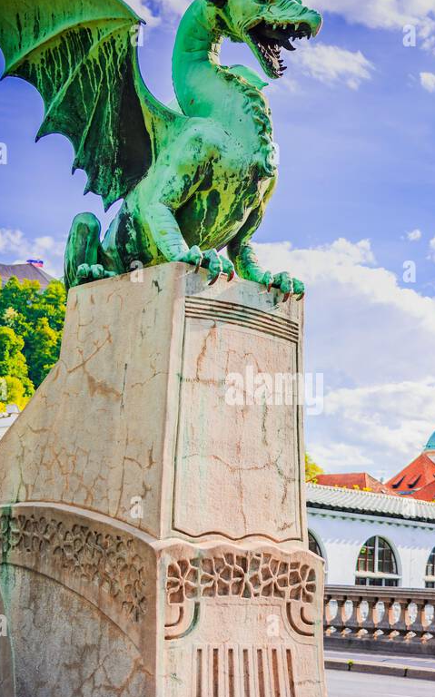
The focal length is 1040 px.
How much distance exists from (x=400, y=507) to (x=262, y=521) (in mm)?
35739

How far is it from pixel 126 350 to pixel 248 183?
1153 millimetres

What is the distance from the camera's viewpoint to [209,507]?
4.42 meters

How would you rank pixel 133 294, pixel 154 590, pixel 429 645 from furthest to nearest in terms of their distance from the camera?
pixel 429 645 > pixel 133 294 > pixel 154 590

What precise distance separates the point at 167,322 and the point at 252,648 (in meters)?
1.45

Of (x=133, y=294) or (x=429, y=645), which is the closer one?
(x=133, y=294)

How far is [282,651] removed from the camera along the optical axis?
4504 mm

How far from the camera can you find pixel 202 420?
4.50 m

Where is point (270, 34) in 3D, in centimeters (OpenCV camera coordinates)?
(27, -160, 548)

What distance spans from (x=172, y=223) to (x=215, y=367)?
2.78ft

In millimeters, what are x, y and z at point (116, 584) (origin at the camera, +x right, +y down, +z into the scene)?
(-424, 991, 4342)

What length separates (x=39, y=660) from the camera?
476 centimetres

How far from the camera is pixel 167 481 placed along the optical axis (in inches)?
169

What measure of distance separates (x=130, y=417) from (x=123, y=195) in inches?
65.3

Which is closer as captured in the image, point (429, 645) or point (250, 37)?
point (250, 37)

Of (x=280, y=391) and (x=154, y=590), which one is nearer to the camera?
(x=154, y=590)

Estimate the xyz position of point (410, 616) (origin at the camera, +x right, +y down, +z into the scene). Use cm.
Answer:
(357, 498, 1895)

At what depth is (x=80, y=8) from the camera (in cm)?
569

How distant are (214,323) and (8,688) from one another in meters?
2.00

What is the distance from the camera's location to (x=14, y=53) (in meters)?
6.09

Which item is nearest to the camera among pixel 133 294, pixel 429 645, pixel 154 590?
pixel 154 590

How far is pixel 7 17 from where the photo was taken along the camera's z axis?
6.04 meters

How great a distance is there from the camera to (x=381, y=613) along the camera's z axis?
62.8 ft
